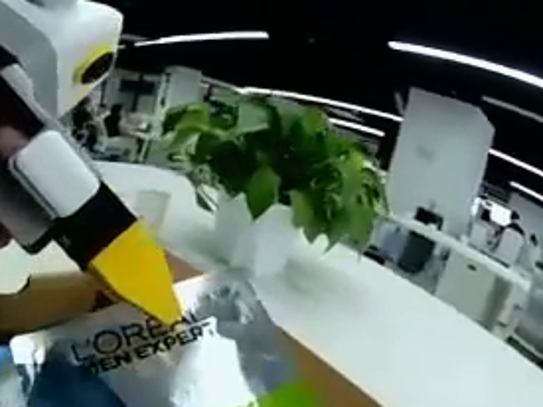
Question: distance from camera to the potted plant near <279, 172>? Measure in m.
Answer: I'd estimate 0.612 m.

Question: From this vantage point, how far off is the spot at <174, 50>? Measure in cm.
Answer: Somewhere near 636.5 cm.

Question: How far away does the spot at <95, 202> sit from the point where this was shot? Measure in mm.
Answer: It's about 150 mm away.

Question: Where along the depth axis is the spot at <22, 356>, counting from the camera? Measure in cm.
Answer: Roughly 14.3 cm from the viewpoint.

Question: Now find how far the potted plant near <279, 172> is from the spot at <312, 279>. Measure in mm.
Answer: Roughly 250 mm in a straight line.

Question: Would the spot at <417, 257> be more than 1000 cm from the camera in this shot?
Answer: No

